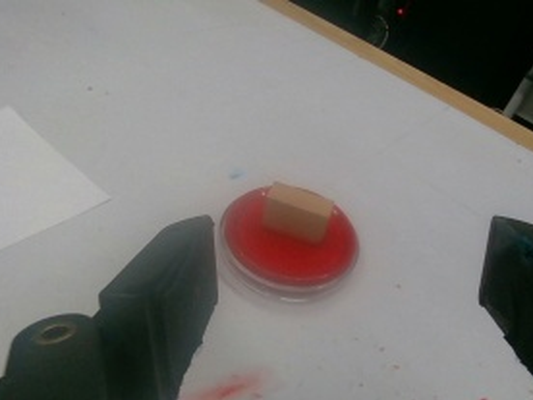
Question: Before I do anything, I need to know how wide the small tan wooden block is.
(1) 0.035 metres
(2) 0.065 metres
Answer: 1

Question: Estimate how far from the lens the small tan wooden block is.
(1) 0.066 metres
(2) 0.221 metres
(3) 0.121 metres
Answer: 2

